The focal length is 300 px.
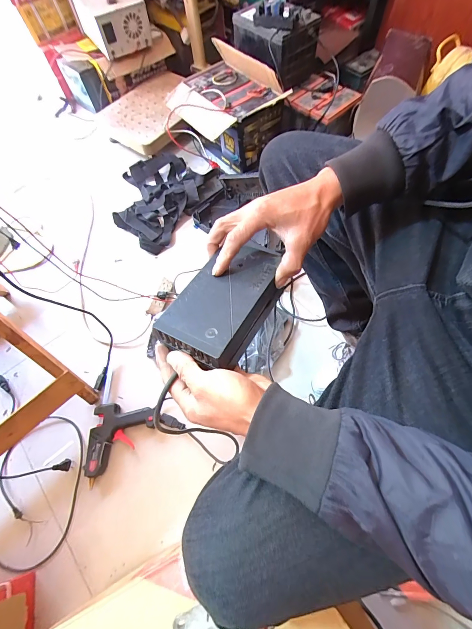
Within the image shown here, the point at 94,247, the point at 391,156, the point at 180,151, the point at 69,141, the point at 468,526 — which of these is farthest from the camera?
the point at 69,141

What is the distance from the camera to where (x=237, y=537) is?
251mm

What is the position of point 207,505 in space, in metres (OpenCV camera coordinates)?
(-0.027, 0.179, 0.279)

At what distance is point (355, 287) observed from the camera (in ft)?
1.895

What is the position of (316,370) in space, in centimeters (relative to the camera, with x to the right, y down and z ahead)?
(20.5, 14.4, 76.2)

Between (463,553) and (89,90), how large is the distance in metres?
1.541

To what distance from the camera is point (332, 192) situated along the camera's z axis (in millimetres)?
343

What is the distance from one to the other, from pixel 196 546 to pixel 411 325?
0.314 m

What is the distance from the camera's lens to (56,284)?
879mm

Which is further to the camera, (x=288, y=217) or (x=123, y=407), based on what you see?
(x=123, y=407)

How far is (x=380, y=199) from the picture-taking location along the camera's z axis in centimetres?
36.3

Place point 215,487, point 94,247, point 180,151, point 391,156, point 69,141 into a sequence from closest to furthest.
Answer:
point 215,487
point 391,156
point 94,247
point 180,151
point 69,141

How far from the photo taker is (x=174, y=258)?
927 millimetres

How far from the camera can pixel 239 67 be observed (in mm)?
988

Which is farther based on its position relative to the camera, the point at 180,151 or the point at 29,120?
the point at 29,120

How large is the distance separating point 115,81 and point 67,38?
0.681ft

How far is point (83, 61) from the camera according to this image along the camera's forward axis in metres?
1.044

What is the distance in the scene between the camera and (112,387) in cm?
78.1

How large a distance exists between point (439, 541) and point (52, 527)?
2.517ft

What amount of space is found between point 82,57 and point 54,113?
300 millimetres

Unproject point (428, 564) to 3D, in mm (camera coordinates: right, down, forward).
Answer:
(130, 170, 202)

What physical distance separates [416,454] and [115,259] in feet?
3.062

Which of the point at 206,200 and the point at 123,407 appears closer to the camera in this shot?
the point at 123,407
